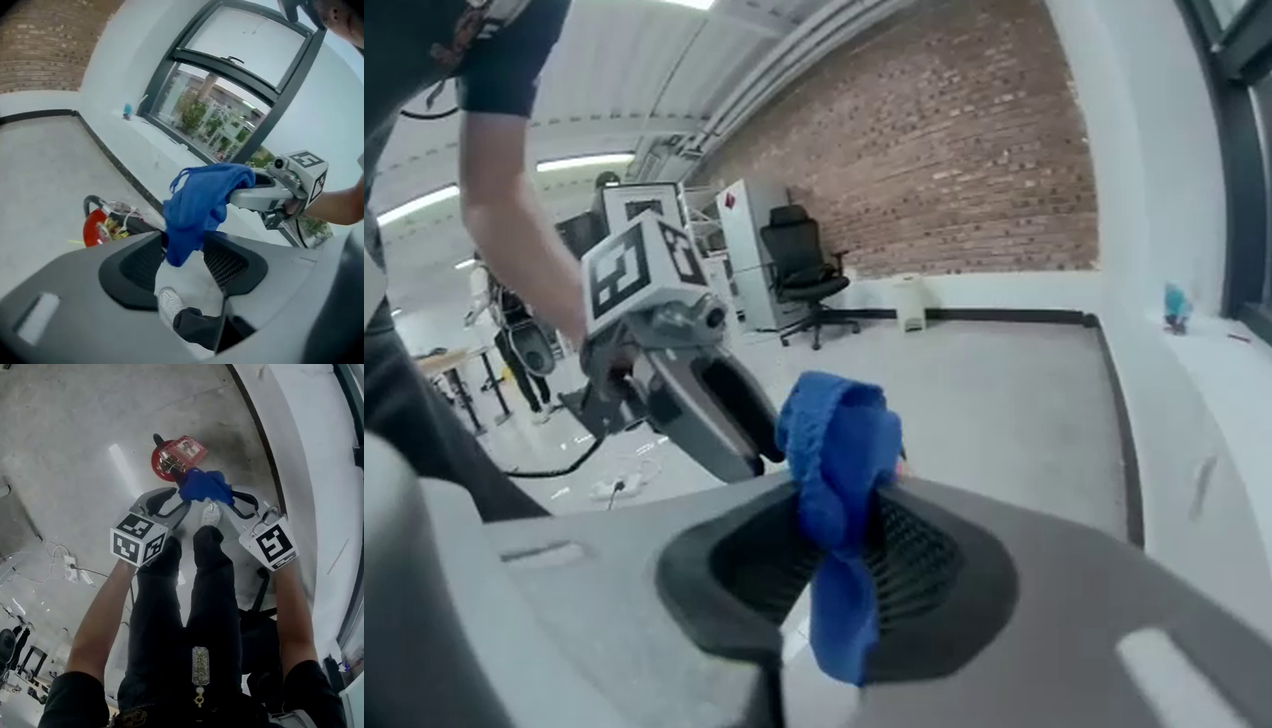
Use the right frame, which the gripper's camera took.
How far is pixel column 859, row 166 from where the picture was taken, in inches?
It's 78.2 in away.
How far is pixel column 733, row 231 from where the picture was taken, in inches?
It's 101.1 in away.
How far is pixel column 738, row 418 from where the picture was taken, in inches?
It's 8.7 in away.
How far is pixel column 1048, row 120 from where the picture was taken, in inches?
It's 37.3 in away.
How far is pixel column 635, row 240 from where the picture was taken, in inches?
It's 6.0 in away.
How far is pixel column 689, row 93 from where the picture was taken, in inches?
It's 85.5 in away.
